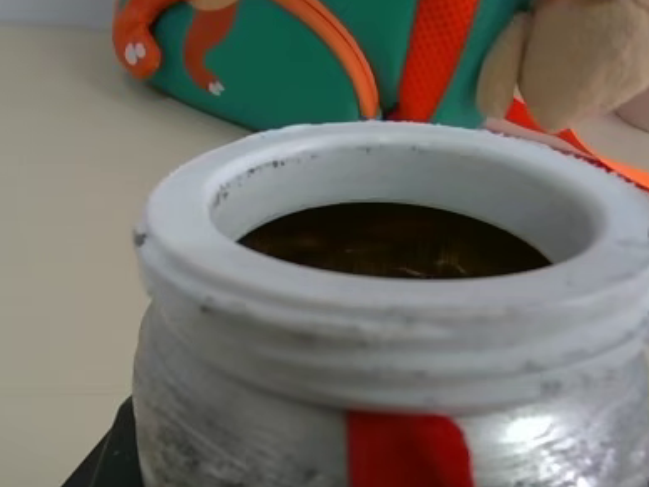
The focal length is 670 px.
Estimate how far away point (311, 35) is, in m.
0.329
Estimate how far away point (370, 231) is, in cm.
7.4
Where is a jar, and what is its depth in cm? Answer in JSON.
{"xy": [268, 355], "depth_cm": 5.2}
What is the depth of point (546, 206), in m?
0.065
